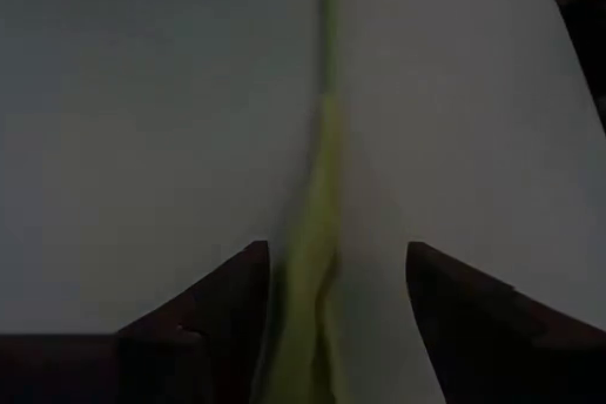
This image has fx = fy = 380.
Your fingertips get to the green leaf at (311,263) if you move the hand 1 cm left, 0 cm down and 1 cm forward.
